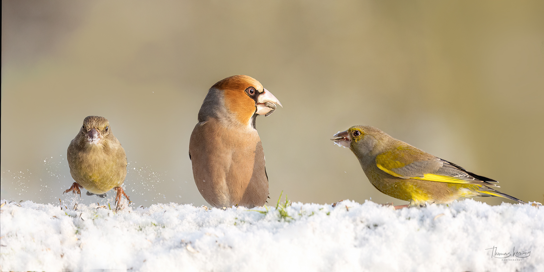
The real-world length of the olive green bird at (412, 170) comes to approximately 14.5 cm.
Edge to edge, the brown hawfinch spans 5.7 cm.
